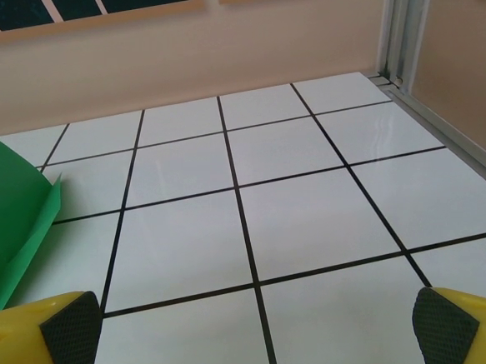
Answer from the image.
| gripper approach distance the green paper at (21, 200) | 17.0 cm |
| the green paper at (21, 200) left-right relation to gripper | left |
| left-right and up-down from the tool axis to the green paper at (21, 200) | left by 19.4 cm and down by 5.9 cm |
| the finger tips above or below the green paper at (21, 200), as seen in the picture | below |
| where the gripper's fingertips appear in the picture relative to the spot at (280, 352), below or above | above |
